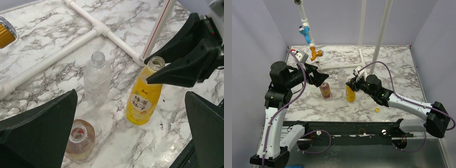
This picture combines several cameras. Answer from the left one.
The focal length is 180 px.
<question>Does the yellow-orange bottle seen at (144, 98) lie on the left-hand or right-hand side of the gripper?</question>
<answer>right</answer>
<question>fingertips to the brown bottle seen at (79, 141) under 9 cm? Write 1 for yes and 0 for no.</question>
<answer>0</answer>
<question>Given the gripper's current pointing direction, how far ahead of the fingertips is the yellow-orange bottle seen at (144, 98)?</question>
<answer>approximately 0.110 m</answer>
